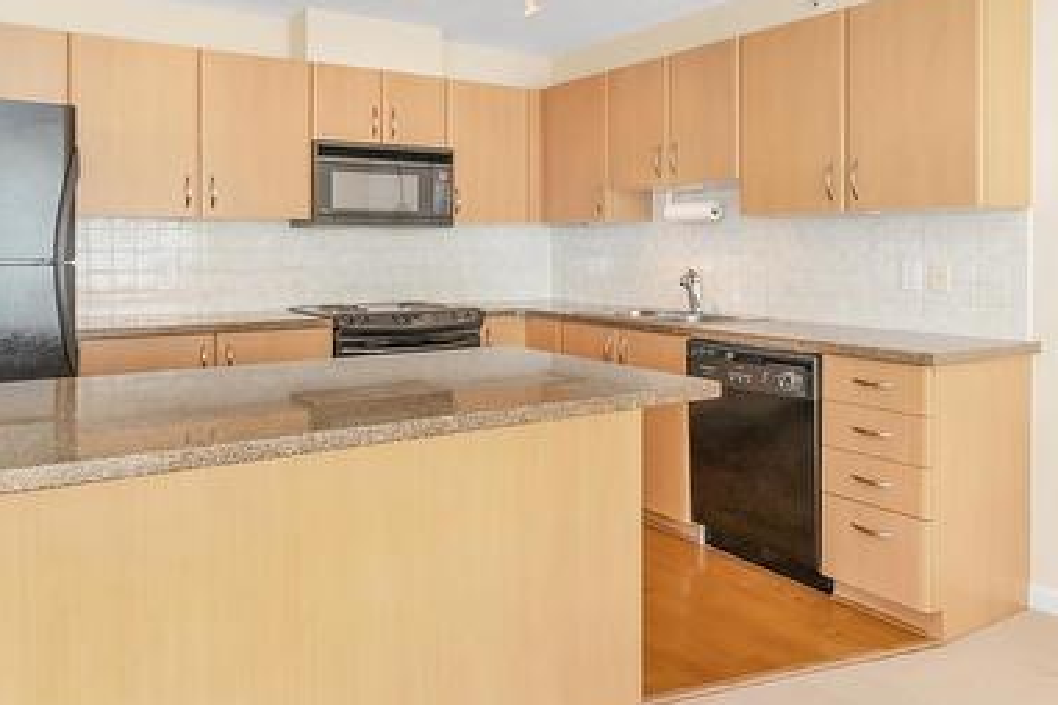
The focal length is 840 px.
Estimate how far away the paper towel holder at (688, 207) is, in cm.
410.4
